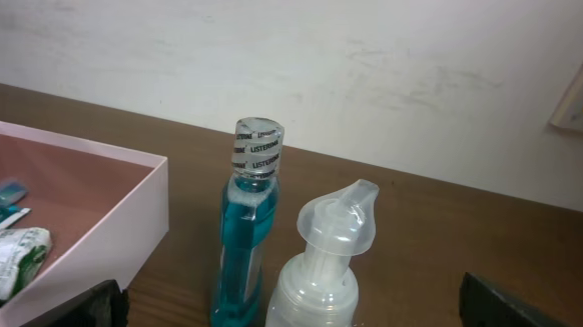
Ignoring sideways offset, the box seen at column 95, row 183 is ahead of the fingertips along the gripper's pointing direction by 9 in.
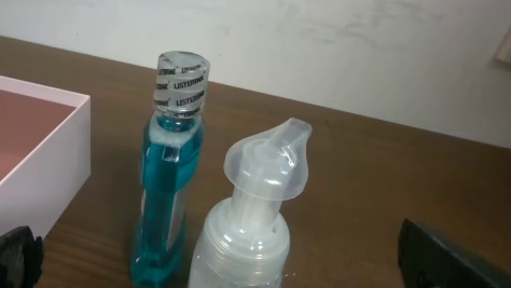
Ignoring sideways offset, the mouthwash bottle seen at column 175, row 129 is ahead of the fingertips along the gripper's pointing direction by 5 in.
